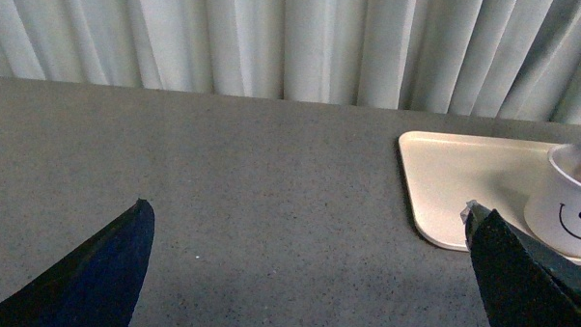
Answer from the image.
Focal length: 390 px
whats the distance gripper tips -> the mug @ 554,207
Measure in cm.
41.6 cm.

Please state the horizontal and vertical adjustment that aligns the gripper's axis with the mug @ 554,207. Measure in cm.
28.7 cm right, then 19.7 cm down.

